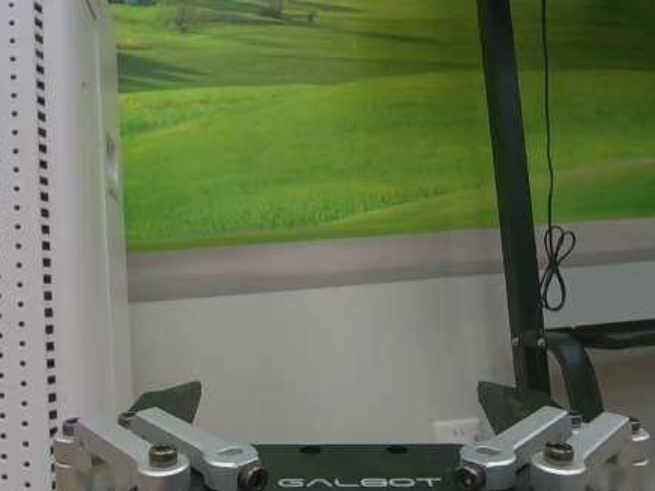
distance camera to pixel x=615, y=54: 120.0 cm
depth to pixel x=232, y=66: 106.7 cm
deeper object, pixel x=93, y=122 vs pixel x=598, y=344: Pixel x=598, y=344
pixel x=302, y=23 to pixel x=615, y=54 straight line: 63.0 cm
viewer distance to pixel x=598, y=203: 116.0 cm
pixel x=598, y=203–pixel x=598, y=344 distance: 41.2 cm
